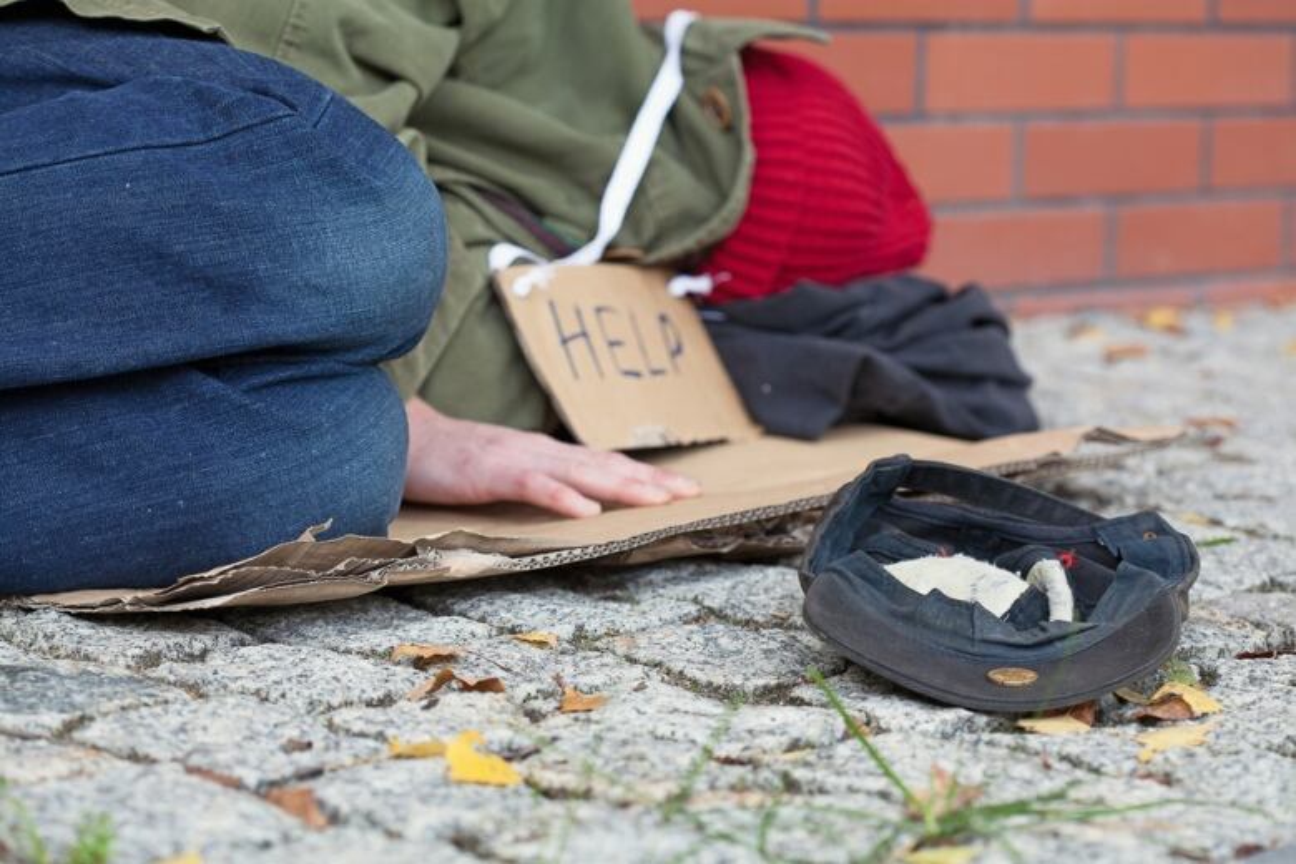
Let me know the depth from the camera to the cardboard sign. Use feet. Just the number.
6.6
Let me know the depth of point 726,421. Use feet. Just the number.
6.8
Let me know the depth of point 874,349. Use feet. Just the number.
6.8
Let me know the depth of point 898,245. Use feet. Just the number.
7.0
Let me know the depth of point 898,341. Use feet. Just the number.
6.9
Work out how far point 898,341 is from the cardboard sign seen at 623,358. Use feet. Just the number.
0.7
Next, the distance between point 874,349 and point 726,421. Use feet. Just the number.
0.4
